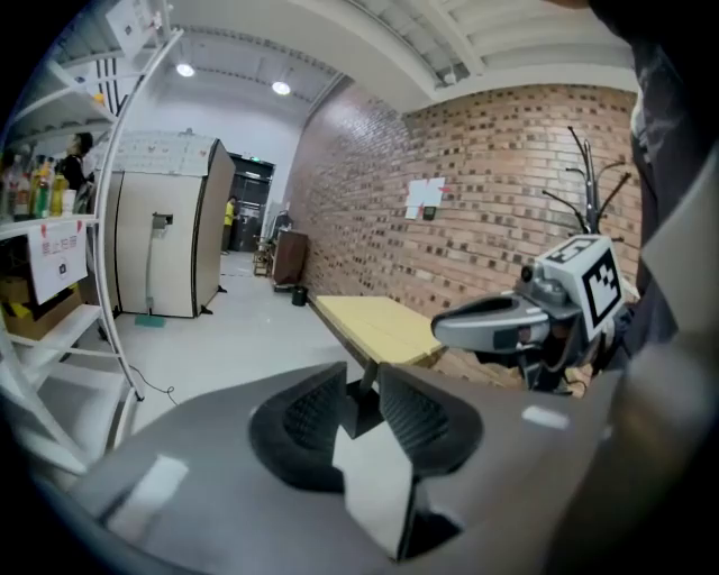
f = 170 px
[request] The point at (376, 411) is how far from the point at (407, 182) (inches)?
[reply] 68.1 inches
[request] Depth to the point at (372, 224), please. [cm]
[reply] 153.5 centimetres
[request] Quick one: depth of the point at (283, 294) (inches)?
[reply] 106.8 inches
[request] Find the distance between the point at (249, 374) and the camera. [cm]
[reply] 104.4 centimetres
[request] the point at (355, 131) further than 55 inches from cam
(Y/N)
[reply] Y
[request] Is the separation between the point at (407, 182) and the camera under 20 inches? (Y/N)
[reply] N
